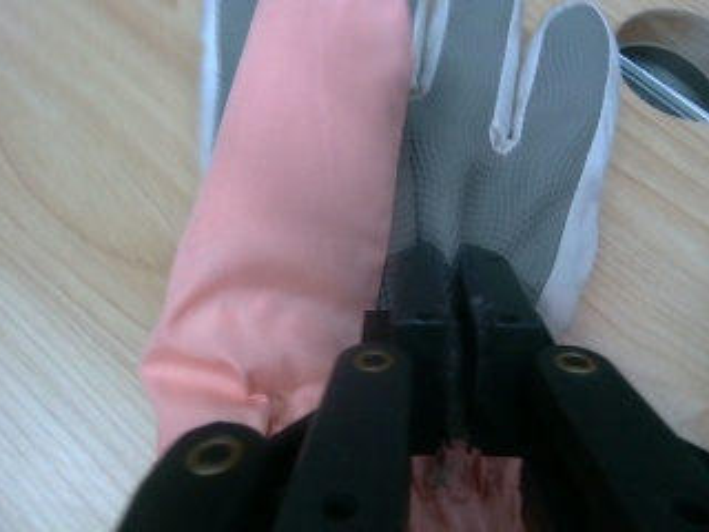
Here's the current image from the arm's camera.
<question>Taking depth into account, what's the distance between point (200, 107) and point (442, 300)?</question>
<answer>10.7 centimeters</answer>
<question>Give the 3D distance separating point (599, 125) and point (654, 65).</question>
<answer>7.7 centimeters</answer>
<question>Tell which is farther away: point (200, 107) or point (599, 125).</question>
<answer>Point (200, 107)</answer>
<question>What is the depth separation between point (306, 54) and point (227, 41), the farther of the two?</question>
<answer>2.8 centimeters</answer>
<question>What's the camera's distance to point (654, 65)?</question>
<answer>16.9 centimeters</answer>
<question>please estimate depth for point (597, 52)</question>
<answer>13.2 centimeters</answer>
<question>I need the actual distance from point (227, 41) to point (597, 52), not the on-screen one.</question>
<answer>10.2 centimeters</answer>
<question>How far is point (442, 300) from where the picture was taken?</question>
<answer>8.2 centimeters</answer>
